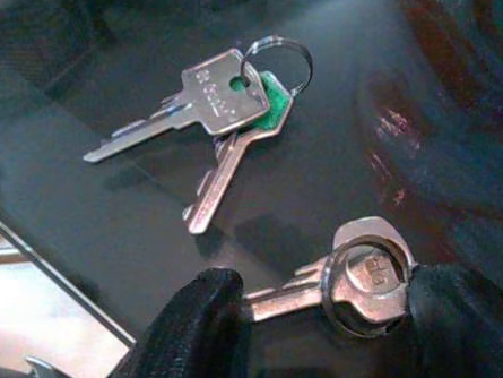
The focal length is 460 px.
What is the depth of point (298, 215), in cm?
12.2
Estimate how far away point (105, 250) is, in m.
0.117
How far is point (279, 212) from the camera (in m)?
0.123
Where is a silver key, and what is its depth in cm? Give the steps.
Pixel: (208, 102)
Edges: (85, 155), (259, 78)
Apparent span = sqrt((259 - 85)^2 + (155 - 78)^2) = 190 px
Physical span ≈ 5.1 cm
Depth = focal length * physical span / apparent span = 460 * 5.1 / 190 = 12.3 cm
